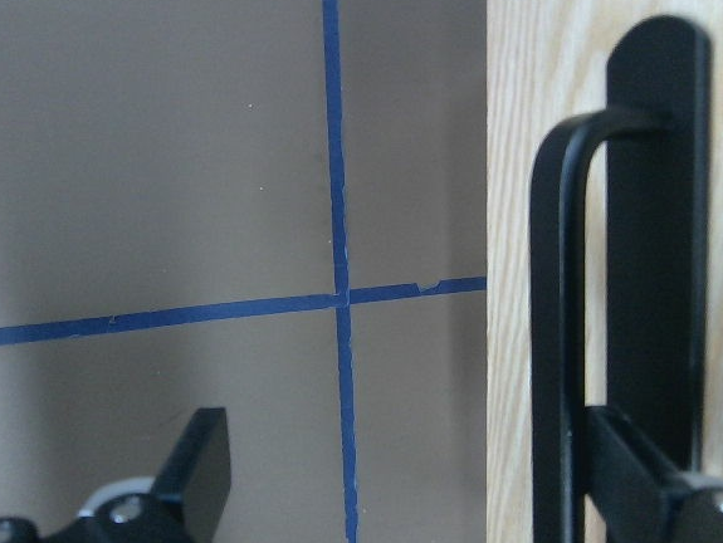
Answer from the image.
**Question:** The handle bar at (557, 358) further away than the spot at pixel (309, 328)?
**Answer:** no

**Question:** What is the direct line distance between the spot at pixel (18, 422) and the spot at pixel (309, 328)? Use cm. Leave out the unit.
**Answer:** 17.5

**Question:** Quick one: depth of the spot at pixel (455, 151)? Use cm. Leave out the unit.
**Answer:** 39.4

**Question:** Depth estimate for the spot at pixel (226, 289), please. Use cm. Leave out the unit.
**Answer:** 35.8

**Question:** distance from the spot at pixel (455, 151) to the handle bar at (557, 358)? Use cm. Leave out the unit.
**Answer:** 27.7

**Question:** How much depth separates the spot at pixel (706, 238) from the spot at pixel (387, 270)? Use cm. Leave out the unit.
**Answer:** 23.7

